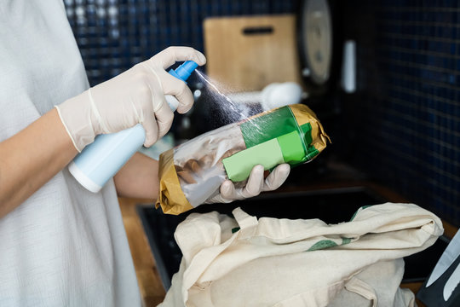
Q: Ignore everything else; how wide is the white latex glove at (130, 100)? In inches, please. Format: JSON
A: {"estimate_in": 3.6}
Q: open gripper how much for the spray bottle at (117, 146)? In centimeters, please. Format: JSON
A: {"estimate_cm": 4.0}
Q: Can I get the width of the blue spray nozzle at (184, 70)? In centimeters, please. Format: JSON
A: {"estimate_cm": 1.9}
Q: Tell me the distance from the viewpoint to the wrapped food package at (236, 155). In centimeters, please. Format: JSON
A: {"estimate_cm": 107.6}
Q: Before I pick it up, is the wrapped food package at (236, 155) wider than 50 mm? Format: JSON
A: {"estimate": true}
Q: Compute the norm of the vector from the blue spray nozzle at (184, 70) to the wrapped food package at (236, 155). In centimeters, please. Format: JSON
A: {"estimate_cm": 12.8}
